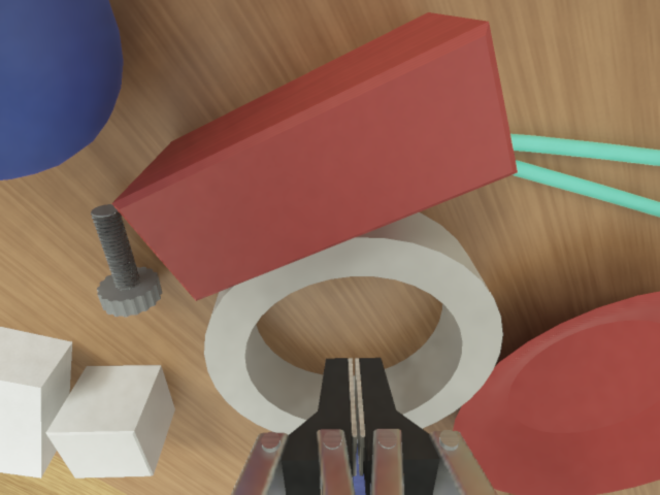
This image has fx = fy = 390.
Distance and direction, both horizontal and vertical, from the gripper's aim to the plate at (573,406) (inches)? Round it. Say it as you would aloud. Answer: four inches right, two inches down
Distance and direction, both horizontal and vertical, from the gripper's aim to the block at (30,398) (inches)? Round it. Say it as you would aloud. Answer: five inches left, one inch down
Distance and direction, both horizontal and vertical, from the gripper's aim to the cube at (113,422) (inches)? Round it. Say it as you would aloud. Answer: three inches left, one inch down
Distance and direction, both horizontal and vertical, from the gripper's aim to the bolt at (120,258) (inches)? Round it. Say it as you would aloud. Answer: three inches left, one inch up
Distance and direction, both horizontal and vertical, from the gripper's aim to the block at (328,156) (inches)? Round it. Say it as you would aloud. Answer: zero inches left, three inches up
Distance and direction, both horizontal and vertical, from the gripper's aim to pixel (77,245) (inches)? Round it. Say it as you would aloud. Answer: four inches left, one inch up
